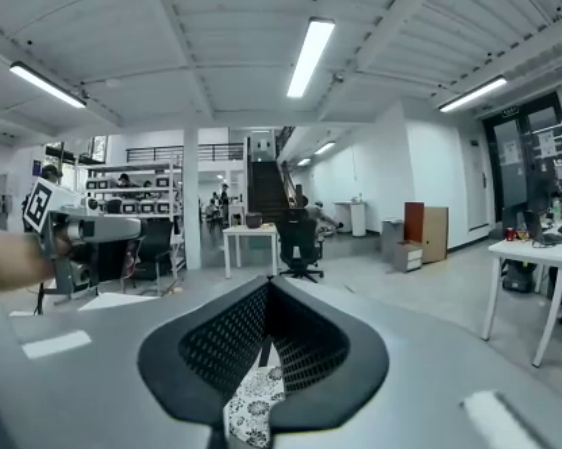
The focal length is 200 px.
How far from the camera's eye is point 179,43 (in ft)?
4.291

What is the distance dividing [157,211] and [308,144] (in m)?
3.417

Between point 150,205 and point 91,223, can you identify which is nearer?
point 91,223

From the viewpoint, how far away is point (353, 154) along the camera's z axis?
471.0 centimetres

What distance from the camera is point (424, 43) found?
1.510m

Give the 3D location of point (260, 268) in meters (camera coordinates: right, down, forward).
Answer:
(-0.359, 0.784, 3.613)

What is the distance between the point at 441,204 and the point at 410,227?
78.7 centimetres

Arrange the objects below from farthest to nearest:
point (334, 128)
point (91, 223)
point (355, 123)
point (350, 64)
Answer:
point (334, 128)
point (355, 123)
point (350, 64)
point (91, 223)

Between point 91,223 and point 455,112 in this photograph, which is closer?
point 91,223

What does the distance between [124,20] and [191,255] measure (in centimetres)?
355.6

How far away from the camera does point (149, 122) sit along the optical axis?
10.283 ft

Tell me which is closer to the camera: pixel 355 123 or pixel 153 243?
pixel 153 243

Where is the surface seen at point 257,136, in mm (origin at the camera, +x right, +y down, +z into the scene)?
(-568, -2087, 4545)

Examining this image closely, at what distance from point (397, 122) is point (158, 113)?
4.486 meters

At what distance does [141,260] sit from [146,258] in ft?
0.427

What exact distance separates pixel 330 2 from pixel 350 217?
430.2 centimetres

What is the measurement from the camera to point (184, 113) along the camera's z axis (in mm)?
3210

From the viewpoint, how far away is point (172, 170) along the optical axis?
288.6 centimetres

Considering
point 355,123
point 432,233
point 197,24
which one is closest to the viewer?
point 197,24

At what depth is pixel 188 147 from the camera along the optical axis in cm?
336.3

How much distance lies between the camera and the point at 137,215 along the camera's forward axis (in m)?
3.036

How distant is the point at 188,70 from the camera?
1774 mm

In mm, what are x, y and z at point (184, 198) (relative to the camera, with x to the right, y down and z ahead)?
(-1745, -413, 3459)
